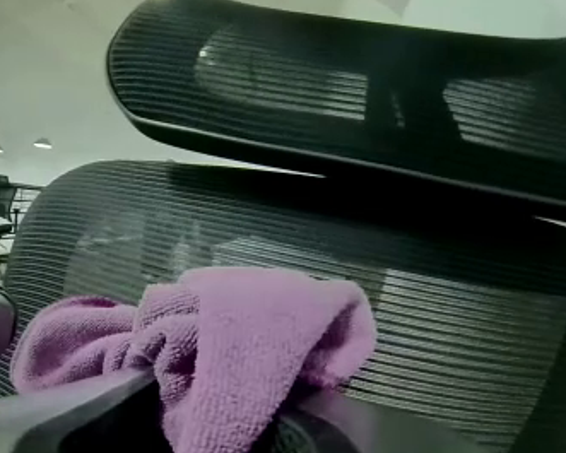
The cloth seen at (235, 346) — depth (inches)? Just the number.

2.6

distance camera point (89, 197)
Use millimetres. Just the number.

148

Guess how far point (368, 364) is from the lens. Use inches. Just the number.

5.1

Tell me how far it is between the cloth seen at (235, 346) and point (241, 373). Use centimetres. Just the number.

0.8

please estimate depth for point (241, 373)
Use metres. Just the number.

0.064

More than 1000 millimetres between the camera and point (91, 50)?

Yes

